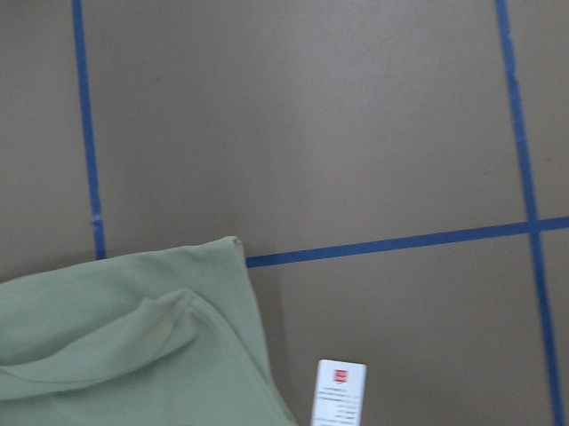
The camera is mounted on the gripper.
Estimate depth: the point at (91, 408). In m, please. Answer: It's 0.375m away.
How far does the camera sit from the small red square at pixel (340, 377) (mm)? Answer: 363mm or so.
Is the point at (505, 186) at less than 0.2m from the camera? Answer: no
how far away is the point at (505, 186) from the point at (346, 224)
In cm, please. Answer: Estimated: 14.5cm.
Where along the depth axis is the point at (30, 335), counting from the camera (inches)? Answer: Looks like 15.0in.
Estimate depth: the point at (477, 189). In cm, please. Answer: It's roughly 36.7cm from the lens.
